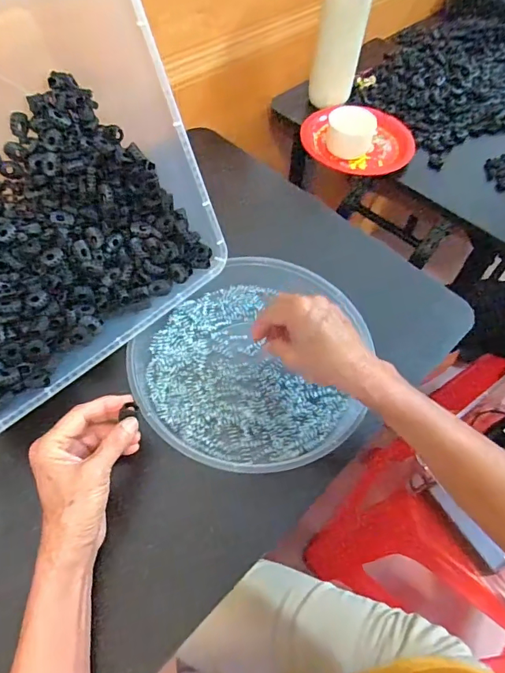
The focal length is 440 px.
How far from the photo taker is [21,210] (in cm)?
44.4

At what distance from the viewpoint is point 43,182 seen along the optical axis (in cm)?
44.3

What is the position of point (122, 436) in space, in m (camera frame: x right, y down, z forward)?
(-0.106, 0.081, 0.359)

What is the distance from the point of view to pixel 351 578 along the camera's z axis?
0.919 meters

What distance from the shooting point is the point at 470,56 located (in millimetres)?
816

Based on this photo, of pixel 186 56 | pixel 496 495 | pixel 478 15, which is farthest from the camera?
pixel 478 15

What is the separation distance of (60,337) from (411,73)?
712mm

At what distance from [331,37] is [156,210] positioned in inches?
16.61

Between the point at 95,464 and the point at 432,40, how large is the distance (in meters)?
0.924

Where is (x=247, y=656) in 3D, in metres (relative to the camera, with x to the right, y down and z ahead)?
(-0.006, 0.328, 0.452)

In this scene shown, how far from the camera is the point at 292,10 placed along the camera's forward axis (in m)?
0.672

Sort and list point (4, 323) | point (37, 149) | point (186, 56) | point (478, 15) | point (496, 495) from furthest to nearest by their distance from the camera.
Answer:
point (478, 15), point (186, 56), point (37, 149), point (4, 323), point (496, 495)

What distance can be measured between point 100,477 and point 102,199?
273 mm

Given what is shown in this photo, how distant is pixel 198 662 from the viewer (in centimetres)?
45.2

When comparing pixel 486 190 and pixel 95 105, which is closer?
pixel 95 105

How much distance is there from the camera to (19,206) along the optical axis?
44.6 centimetres

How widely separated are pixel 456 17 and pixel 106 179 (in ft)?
2.978

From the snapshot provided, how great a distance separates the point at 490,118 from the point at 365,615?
76.2 cm

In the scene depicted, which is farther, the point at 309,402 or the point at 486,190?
the point at 486,190

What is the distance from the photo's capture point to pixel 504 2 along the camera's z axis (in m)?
0.902

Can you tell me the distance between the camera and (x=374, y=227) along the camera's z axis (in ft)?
2.691

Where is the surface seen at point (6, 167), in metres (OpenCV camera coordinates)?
(-0.243, -0.167, 0.436)

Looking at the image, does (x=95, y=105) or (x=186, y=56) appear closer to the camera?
(x=95, y=105)
